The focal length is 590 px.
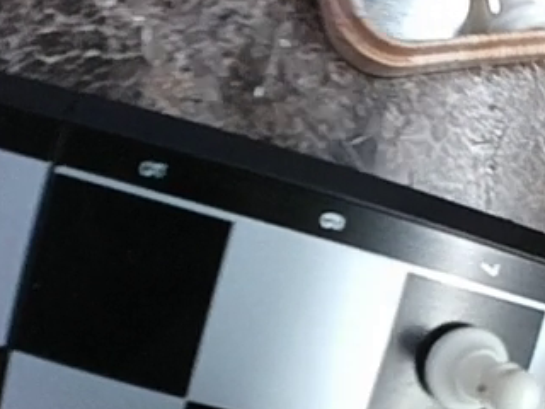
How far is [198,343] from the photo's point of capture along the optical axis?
96 millimetres

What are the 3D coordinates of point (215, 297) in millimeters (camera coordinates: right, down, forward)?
(-10, 16, 97)

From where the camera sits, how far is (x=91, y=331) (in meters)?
0.094

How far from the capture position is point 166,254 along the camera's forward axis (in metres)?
0.096

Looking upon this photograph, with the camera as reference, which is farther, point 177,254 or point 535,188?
point 535,188

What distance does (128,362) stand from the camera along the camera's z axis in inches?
3.72

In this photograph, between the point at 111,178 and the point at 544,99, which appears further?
the point at 544,99

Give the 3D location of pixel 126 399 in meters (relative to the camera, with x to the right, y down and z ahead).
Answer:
(-0.025, 0.033, 0.094)

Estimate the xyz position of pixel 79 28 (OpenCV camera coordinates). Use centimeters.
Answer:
(-3.9, -3.6, 11.1)

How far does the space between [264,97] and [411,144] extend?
0.032 metres

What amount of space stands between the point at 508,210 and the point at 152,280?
7.8cm

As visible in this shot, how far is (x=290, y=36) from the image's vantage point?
0.117m

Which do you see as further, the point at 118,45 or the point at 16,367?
the point at 118,45

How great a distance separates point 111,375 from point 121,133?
41mm

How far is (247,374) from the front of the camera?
9.7 centimetres

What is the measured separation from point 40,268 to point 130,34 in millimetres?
50

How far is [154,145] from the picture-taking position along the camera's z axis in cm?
9.7

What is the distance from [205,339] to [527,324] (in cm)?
6.1

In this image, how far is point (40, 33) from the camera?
0.110 m

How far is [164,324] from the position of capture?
0.096 metres

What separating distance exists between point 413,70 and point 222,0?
41 millimetres
